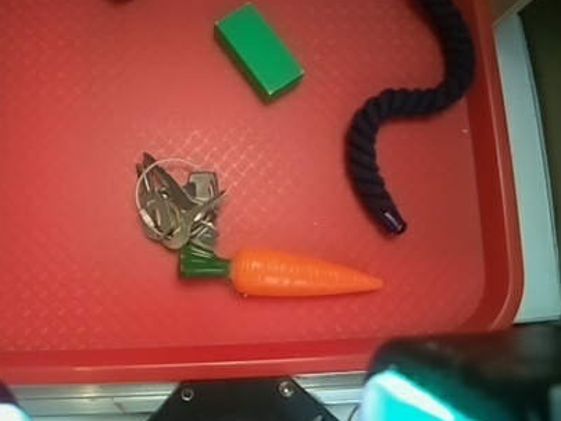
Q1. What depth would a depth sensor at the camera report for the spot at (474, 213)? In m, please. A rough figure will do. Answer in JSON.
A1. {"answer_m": 0.33}

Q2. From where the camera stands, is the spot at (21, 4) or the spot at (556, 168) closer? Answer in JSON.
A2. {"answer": "spot at (21, 4)"}

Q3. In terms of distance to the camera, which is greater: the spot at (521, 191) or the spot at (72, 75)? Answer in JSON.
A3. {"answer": "spot at (521, 191)"}

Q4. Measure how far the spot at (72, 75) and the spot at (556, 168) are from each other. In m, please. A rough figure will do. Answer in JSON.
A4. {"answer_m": 0.34}

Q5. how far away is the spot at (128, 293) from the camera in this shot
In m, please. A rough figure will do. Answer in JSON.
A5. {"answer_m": 0.27}

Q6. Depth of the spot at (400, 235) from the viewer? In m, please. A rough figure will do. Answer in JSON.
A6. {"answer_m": 0.31}

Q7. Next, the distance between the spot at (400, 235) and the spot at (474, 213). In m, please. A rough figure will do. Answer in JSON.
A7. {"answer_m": 0.05}

